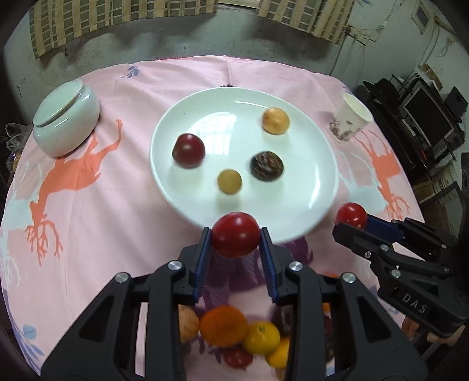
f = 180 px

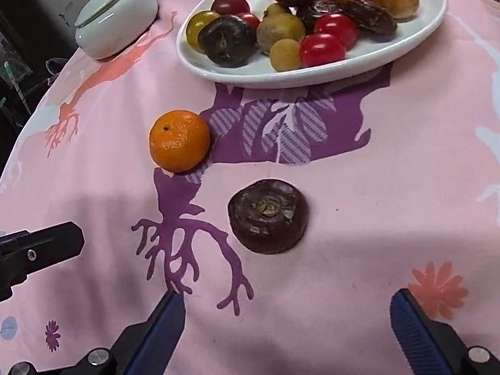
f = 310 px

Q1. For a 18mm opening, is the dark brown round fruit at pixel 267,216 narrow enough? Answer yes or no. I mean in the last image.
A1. no

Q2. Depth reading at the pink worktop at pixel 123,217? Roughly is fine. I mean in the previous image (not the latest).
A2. 178mm from the camera.

